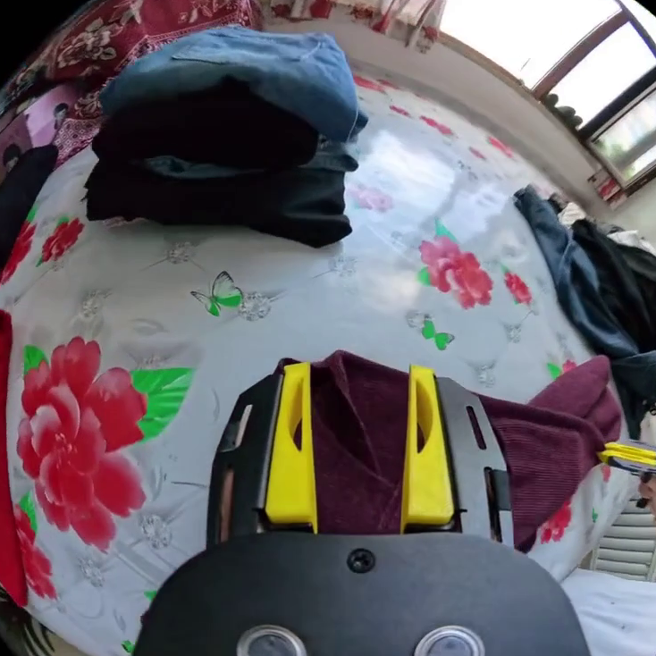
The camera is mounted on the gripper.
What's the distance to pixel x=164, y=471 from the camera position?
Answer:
16 cm.
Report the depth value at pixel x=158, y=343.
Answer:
21 cm.
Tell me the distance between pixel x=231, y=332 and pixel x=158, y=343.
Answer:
7 cm.
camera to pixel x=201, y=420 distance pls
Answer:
19 cm.
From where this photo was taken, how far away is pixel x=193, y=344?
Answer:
21 cm.
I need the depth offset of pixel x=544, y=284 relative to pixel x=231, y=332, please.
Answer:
19 cm.
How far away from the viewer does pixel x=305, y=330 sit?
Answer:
24 cm.
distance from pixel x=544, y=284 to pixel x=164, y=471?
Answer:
69 cm.
